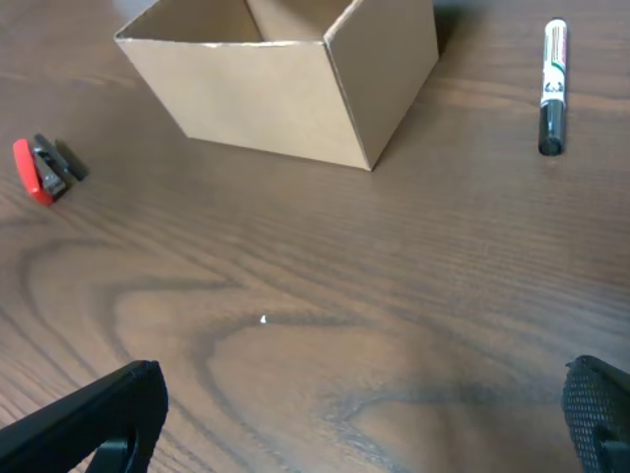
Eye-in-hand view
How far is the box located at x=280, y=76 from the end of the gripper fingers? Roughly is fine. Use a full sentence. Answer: The Euclidean distance from the gripper fingertips to the box located at x=280, y=76 is 20 cm.
